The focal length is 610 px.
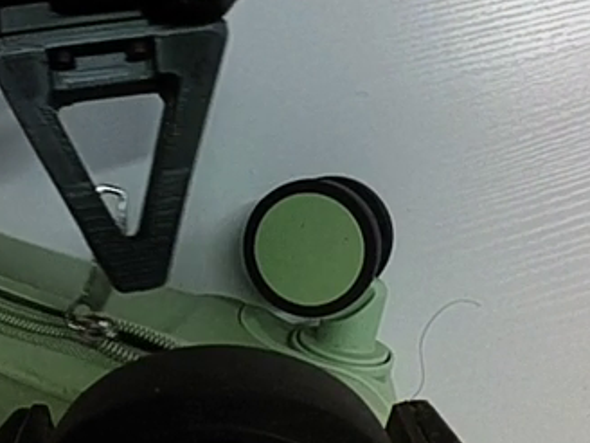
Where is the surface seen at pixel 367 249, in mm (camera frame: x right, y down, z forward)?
(28, 11, 235)

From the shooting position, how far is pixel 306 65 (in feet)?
0.914

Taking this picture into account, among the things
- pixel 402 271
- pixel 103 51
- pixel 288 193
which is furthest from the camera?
pixel 402 271

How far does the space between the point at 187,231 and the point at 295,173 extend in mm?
61

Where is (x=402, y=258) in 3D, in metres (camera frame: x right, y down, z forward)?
(0.050, 0.018, 0.287)

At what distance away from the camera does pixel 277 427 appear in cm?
7.8

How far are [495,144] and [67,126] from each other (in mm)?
213

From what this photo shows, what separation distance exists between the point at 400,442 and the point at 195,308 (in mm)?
206

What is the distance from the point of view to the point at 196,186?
294mm

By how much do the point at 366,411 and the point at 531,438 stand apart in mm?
249

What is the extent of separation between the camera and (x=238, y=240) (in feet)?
0.970

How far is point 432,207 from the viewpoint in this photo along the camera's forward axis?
0.922 feet

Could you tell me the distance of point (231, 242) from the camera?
29.6 centimetres

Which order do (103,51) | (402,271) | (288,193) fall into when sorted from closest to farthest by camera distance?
(103,51)
(288,193)
(402,271)

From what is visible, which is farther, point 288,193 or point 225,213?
point 225,213

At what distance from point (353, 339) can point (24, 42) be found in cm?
19.2

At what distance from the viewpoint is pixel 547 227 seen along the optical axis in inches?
10.84

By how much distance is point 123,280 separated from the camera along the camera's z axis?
0.581 feet

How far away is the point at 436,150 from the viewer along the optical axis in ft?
0.908

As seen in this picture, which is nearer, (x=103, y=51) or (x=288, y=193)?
(x=103, y=51)

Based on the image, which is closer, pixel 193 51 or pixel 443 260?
pixel 193 51

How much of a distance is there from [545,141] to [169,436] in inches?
9.54

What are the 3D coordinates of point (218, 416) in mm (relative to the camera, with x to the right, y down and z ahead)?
(-9, 26, 78)
